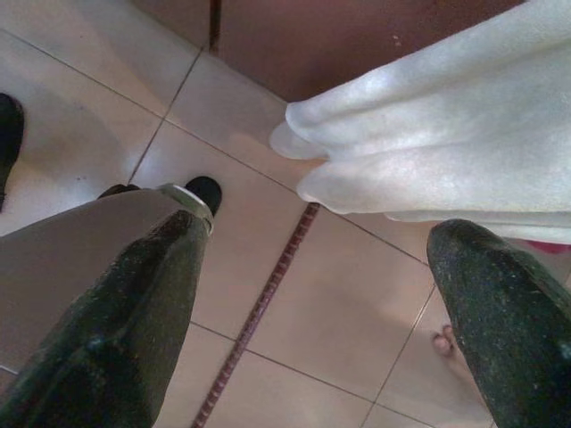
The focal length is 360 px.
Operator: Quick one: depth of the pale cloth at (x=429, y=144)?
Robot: roughly 8.2 inches
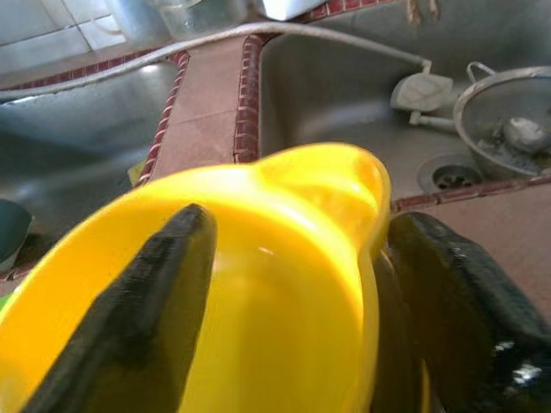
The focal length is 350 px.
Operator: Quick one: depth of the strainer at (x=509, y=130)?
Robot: roughly 15.2 inches
